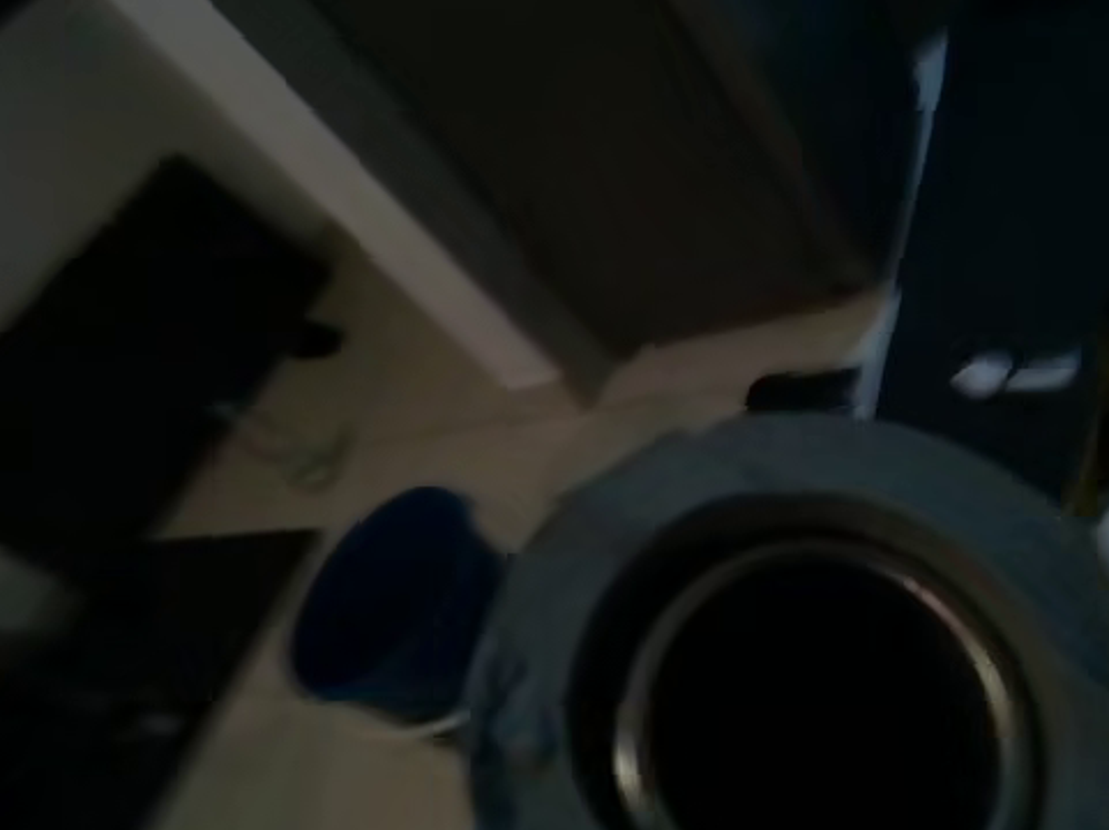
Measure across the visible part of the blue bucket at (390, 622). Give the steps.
Real size ≈ 24.2 cm
Opposite edges: (364, 703), (435, 488)
Apparent size = sqrt((435 - 364)^2 + (703 - 488)^2) = 226 px
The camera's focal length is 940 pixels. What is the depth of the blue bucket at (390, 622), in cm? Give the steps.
Distance from the camera = focal length * real size / apparent size = 940 * 24.2 / 226 = 100.7 cm
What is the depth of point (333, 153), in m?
1.135
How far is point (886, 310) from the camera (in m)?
1.191
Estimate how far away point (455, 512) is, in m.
1.042
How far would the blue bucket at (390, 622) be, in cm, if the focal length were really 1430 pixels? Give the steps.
Distance from the camera = focal length * real size / apparent size = 1430 * 24.2 / 226 = 153.1 cm
